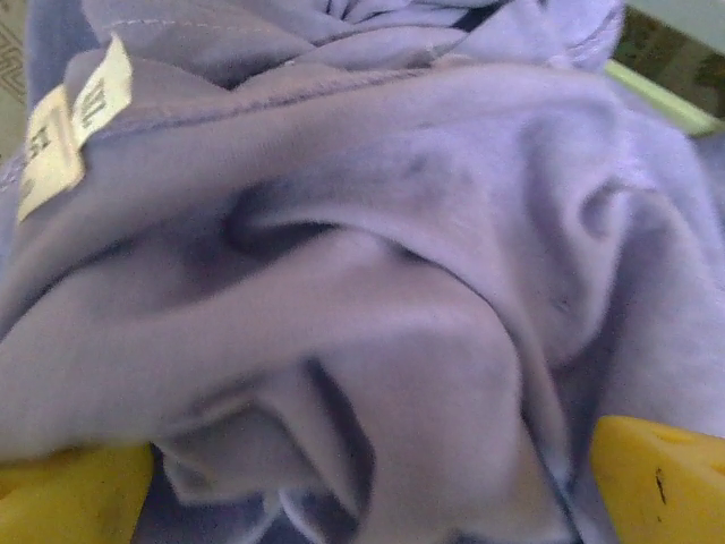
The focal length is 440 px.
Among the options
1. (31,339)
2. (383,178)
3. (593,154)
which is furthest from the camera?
(593,154)

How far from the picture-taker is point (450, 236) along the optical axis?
8.4cm

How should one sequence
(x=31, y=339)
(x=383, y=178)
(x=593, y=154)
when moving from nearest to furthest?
(x=31, y=339)
(x=383, y=178)
(x=593, y=154)

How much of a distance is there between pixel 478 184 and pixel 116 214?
69 mm

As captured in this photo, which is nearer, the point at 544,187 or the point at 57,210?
the point at 57,210

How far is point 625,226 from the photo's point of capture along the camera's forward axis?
0.11 meters

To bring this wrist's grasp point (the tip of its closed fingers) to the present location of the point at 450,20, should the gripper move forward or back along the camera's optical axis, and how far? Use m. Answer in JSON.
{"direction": "forward", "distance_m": 0.038}

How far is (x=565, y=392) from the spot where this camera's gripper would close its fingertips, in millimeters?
52

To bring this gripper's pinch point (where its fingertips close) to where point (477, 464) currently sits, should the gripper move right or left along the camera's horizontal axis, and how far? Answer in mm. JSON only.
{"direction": "right", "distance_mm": 18}

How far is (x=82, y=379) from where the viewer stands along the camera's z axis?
0.203 feet

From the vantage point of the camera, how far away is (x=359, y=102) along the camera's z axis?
0.270ft

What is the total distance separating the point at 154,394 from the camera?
0.06 m

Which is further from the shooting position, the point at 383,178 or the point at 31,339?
the point at 383,178

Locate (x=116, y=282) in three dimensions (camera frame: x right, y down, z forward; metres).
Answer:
(-0.039, 0.002, 0.069)

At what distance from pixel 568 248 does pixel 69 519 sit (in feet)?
0.36

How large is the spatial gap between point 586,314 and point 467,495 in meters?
0.06

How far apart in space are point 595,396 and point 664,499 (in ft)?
0.12

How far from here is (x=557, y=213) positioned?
104 millimetres

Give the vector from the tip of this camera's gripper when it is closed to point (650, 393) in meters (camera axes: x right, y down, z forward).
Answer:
(0.065, -0.007, 0.008)

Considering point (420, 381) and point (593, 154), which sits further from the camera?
point (593, 154)

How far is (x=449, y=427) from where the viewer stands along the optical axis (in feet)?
0.24

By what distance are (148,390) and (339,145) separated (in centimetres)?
5.1

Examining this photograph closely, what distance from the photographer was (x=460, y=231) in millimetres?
85

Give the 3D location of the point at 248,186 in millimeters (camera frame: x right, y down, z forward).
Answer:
(-21, -15, 79)

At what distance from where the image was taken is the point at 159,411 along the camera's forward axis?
0.06 metres

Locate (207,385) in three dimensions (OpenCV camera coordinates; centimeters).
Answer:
(-2.3, 1.7, 6.5)
